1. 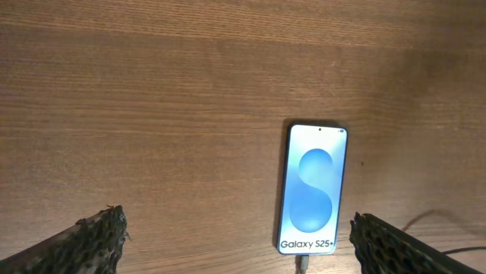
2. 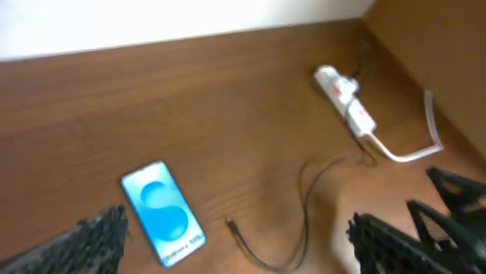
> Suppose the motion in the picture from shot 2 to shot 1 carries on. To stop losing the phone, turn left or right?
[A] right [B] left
[A] right
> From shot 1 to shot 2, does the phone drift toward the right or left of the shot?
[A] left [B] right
[A] left
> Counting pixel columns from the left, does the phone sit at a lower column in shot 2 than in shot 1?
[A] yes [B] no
[A] yes
